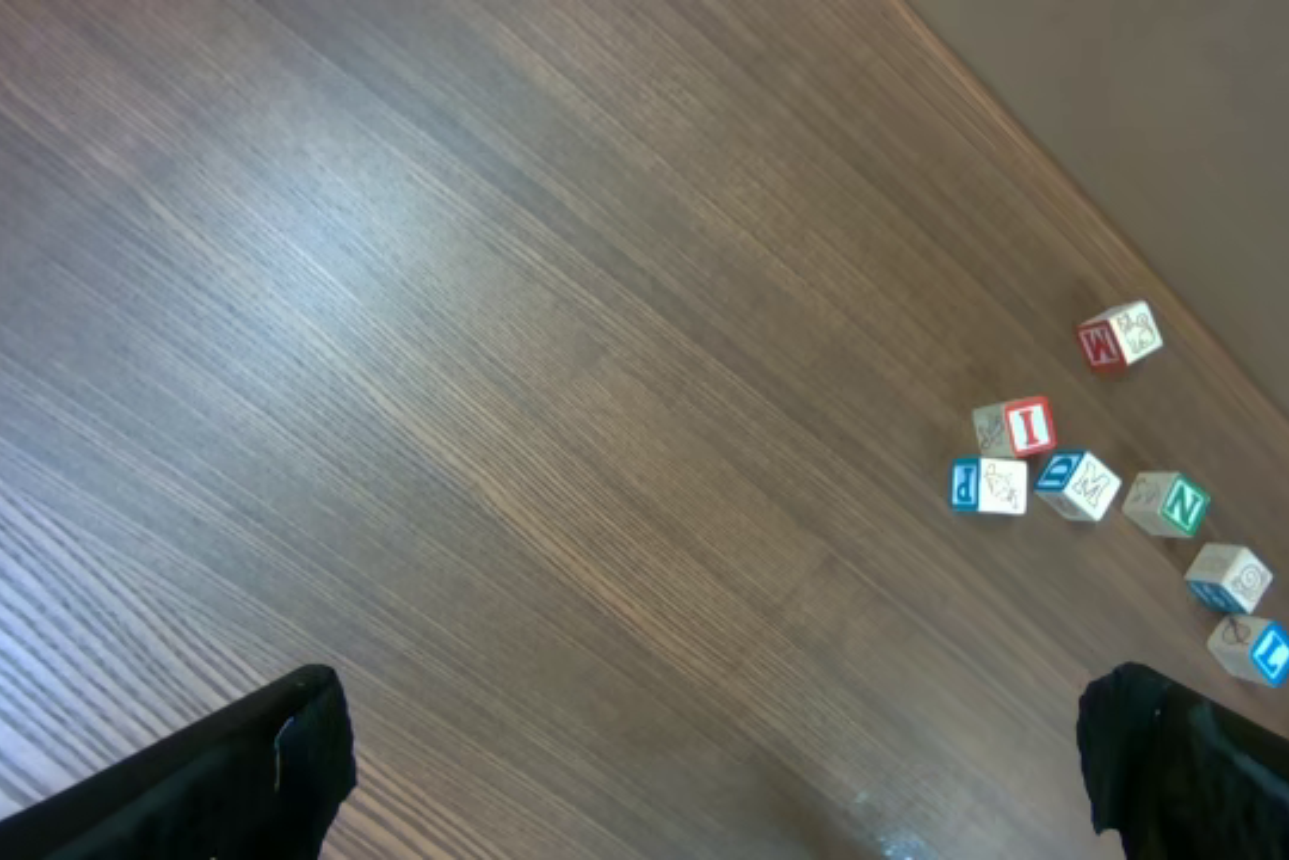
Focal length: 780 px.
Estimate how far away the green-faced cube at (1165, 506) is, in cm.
49.6
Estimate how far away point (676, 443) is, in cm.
41.5
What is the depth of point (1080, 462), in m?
0.445
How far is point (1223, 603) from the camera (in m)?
0.484
